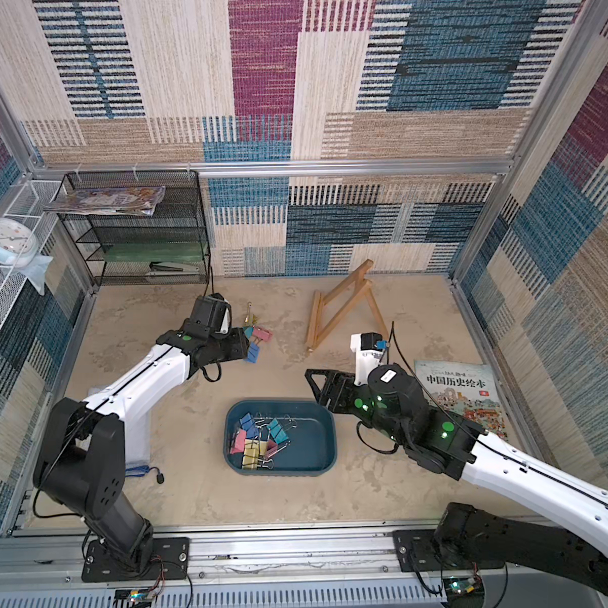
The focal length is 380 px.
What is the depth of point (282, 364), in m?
1.036
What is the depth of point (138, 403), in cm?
51.5
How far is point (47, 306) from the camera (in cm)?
103.0
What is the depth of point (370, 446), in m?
0.627
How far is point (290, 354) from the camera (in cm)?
105.2
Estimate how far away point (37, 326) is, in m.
0.981
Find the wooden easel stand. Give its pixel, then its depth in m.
(313, 336), 1.026 m
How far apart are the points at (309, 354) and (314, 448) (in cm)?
26.4
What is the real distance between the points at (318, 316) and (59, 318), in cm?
73.2
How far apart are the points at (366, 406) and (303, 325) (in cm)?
50.5
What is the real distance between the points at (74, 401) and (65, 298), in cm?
74.4
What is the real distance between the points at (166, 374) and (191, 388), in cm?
42.5
